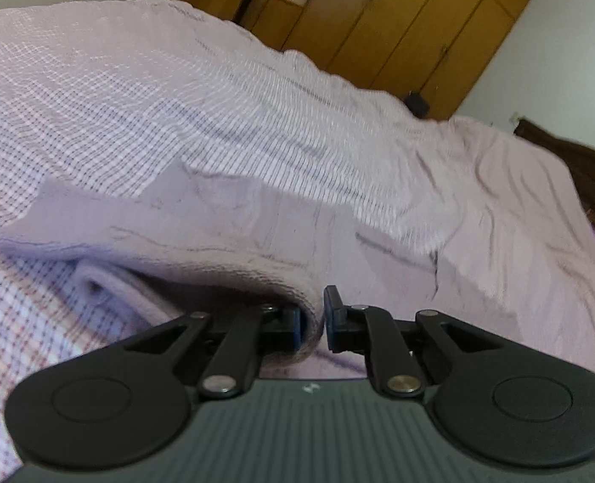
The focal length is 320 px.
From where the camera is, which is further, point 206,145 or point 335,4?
point 335,4

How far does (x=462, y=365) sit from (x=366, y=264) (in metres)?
0.27

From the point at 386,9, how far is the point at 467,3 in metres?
0.81

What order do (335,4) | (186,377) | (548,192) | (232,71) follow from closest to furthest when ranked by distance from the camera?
1. (186,377)
2. (232,71)
3. (548,192)
4. (335,4)

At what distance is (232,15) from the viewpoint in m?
2.29

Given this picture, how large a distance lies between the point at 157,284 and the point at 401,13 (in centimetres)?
281.1

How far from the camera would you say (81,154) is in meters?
0.22

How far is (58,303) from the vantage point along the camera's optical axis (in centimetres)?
13.6

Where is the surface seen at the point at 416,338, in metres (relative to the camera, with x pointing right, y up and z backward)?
(0.037, -0.031, -0.090)

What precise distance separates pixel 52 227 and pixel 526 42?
318.5 centimetres

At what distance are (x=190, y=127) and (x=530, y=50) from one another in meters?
2.90

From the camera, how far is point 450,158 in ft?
3.29

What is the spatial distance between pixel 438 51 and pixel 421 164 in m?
2.16

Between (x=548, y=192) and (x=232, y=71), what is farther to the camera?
(x=548, y=192)

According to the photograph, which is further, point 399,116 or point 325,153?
point 399,116

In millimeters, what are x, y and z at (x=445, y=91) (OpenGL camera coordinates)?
(1347, 1361, -2408)

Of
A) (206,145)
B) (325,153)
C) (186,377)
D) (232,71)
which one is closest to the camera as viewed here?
(186,377)

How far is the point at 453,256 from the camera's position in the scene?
46.7 cm

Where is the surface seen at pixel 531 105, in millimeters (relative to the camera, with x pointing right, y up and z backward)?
(1725, 982, -1681)

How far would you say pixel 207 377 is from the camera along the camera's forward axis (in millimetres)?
65

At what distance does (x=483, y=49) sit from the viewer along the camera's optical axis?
6.968 feet

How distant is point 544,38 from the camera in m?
1.57

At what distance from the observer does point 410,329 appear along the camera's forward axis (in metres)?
0.09
